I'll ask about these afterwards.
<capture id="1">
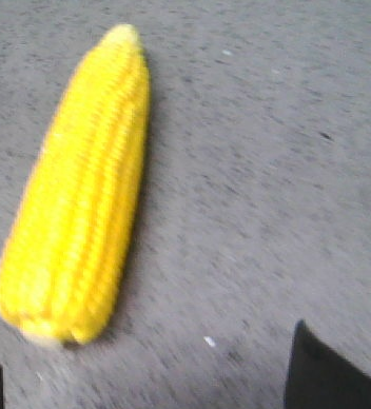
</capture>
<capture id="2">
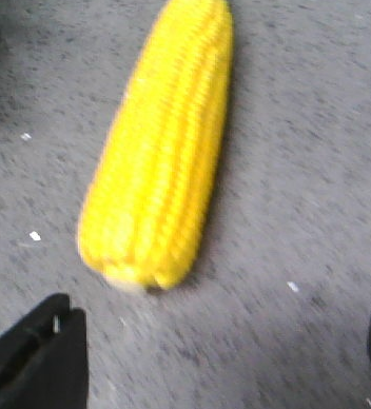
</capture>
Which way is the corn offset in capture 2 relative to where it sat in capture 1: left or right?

right

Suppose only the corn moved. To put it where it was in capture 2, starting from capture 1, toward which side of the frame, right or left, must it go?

right

